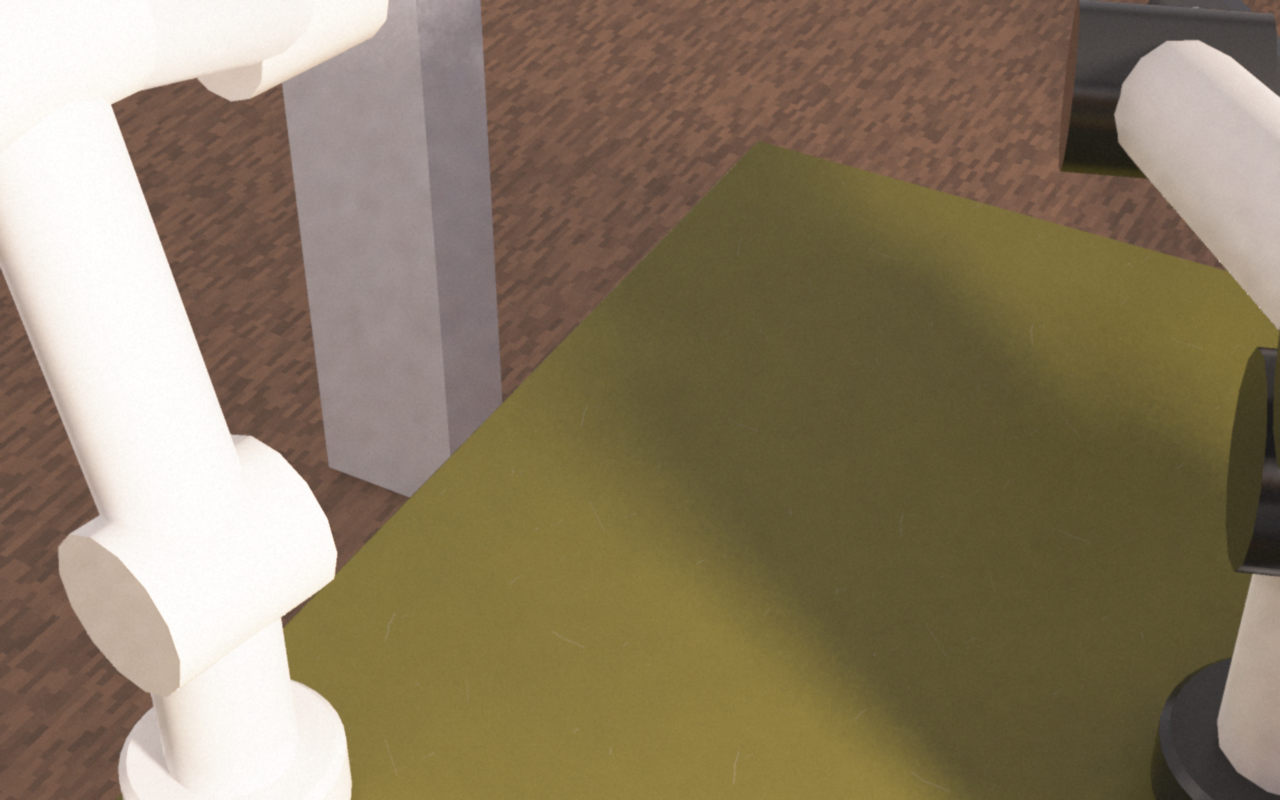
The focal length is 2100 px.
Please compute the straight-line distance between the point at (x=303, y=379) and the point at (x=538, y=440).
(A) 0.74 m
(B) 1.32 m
(B) 1.32 m
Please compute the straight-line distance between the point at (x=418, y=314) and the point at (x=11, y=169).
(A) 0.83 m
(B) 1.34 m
(B) 1.34 m
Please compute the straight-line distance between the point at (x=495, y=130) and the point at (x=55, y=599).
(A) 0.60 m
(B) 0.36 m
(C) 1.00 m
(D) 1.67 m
(C) 1.00 m
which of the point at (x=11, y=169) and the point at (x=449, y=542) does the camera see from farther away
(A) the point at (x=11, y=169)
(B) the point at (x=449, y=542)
(B) the point at (x=449, y=542)
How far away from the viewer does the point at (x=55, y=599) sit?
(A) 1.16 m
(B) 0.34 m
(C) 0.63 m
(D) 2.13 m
(D) 2.13 m
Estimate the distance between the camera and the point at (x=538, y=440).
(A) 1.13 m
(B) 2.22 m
(A) 1.13 m
